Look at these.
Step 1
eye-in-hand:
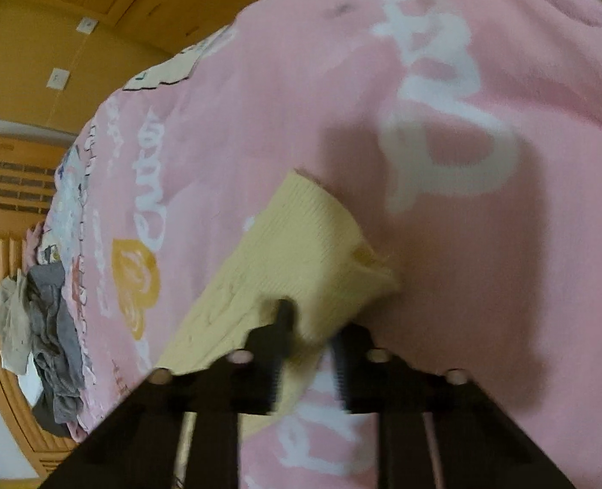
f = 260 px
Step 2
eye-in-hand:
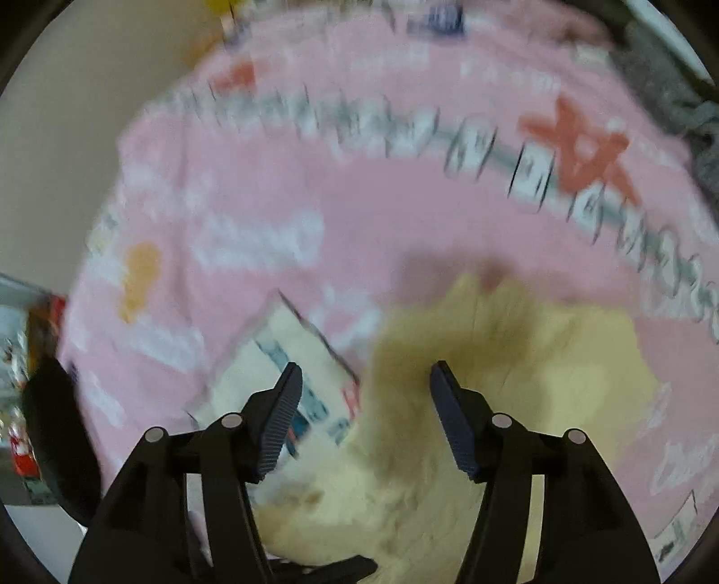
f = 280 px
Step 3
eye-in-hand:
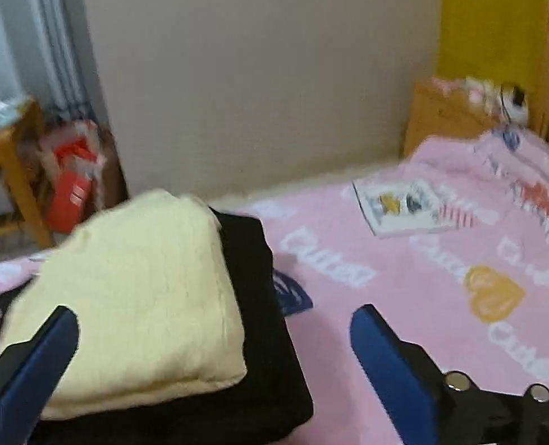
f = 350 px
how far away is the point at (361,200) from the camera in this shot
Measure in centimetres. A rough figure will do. Looks like 65 cm.
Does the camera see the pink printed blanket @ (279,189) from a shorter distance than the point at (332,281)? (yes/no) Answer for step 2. No.
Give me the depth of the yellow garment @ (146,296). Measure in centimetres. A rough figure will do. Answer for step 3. Looks like 26 cm.
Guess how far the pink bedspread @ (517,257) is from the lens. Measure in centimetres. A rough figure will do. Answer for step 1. 7 cm from the camera.
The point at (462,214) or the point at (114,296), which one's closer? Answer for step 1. The point at (462,214), I think.
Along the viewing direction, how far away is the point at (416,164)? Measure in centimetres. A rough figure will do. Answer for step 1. The depth is 9 cm.
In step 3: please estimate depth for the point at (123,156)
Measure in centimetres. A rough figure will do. Roughly 117 cm.
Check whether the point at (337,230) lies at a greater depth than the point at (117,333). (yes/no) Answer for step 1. No.
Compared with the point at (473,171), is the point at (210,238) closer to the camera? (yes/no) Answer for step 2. No.
